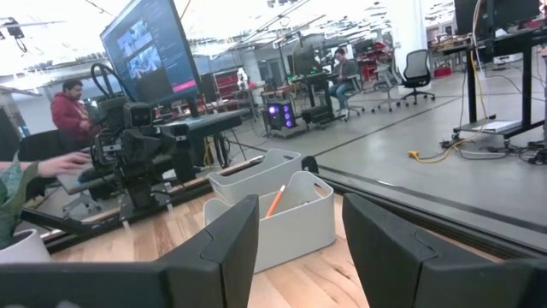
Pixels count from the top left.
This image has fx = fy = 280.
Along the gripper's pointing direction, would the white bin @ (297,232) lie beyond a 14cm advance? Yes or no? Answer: yes
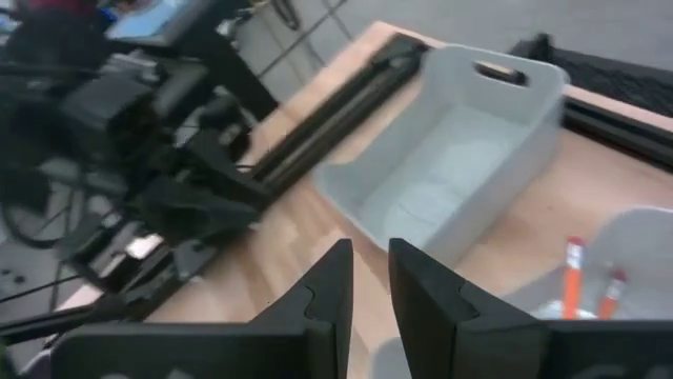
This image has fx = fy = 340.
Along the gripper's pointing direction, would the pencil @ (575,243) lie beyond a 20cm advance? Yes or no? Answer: no
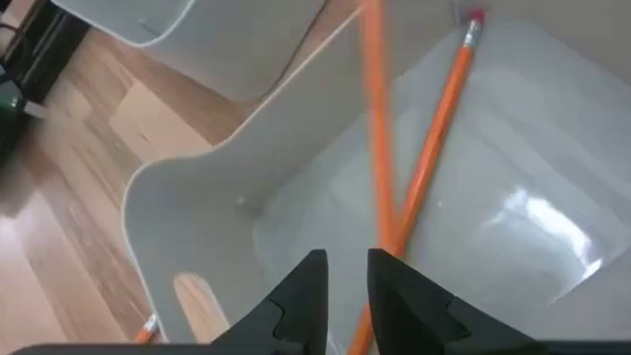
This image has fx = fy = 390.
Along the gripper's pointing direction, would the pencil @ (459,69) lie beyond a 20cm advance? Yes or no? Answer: no
